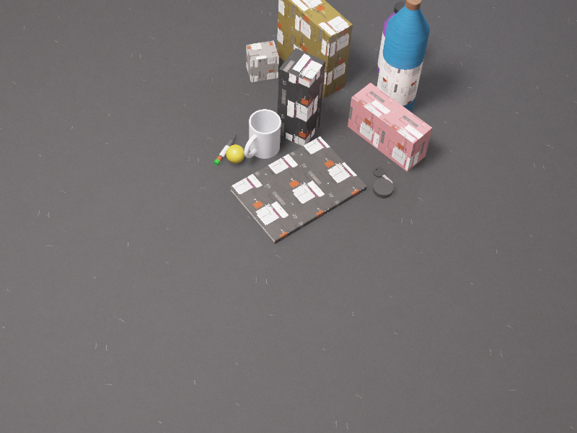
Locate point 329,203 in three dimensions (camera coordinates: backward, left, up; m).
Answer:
(-1.997, -0.086, 0.026)

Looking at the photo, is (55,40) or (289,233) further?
(55,40)

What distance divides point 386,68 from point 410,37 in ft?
0.372

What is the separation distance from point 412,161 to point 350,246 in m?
0.242

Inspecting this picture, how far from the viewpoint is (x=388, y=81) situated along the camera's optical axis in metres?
2.066

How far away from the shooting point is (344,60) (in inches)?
83.28

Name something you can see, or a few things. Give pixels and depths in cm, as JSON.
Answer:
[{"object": "bottle", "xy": [404, 54], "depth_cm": 198.5}, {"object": "mug", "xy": [263, 134], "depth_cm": 200.6}]

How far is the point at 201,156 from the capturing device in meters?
2.071

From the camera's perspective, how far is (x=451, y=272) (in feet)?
6.329

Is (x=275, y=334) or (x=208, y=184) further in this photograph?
(x=208, y=184)

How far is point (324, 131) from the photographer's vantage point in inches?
83.51

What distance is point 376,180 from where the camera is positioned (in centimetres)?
203.6

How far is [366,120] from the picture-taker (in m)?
2.064

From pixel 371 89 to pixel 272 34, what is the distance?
1.128 ft

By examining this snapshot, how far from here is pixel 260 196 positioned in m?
2.001

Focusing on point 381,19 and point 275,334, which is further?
point 381,19

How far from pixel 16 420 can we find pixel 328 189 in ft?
2.508

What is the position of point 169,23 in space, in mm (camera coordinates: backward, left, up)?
(-2290, 281, 457)
